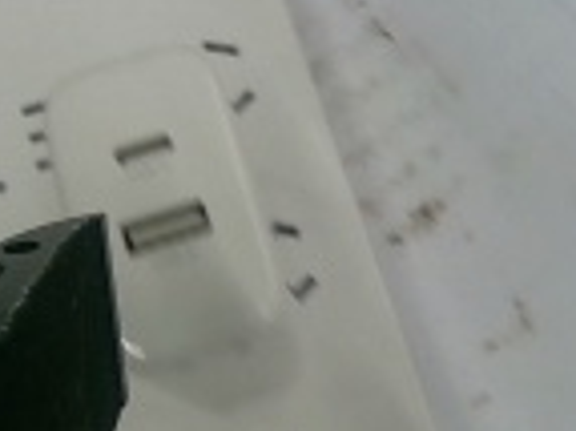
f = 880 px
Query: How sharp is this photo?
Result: Blurry and low in detail
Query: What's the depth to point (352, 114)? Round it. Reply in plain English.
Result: About 22 cm.
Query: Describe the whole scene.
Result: A close-up shows a pale, off-white object with a raised, rounded panel that has two rectangular slots and small dark marks around it. A dark gripper part reaches in from the lower left. To the right is a whitish surface with brownish smudges.
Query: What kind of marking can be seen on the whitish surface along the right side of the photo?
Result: It has scattered brownish spots and smudges.
